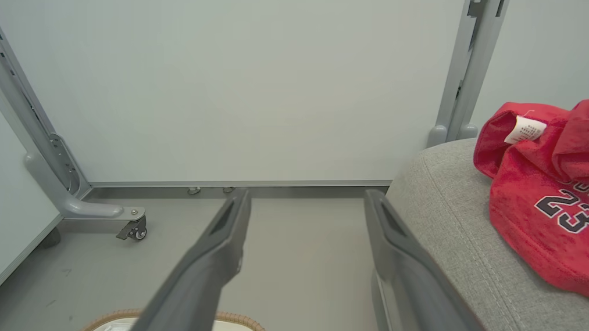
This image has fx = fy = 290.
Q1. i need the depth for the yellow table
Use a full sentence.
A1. I can't find the yellow table in this picture.

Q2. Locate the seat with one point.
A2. 460,238

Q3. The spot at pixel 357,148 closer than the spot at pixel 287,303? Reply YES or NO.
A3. NO

